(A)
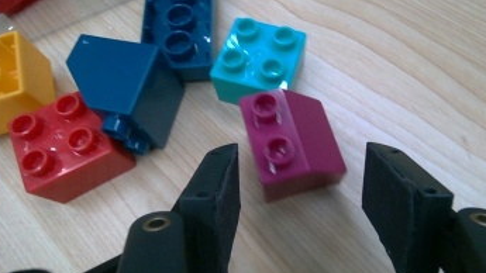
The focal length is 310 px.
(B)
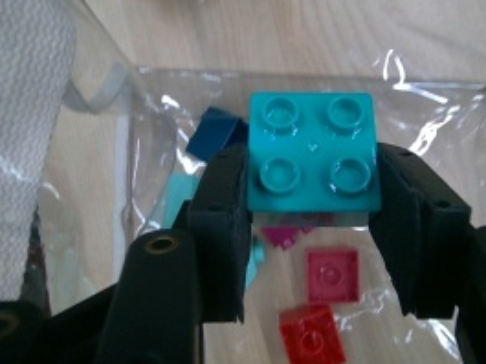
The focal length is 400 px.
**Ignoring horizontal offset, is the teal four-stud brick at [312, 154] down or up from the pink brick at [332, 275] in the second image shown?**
Up.

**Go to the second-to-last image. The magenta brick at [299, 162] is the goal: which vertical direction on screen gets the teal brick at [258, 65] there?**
Down.

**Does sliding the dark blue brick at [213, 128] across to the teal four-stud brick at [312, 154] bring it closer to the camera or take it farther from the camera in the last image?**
Closer.

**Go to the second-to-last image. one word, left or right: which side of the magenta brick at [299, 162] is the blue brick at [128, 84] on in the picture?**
Left.

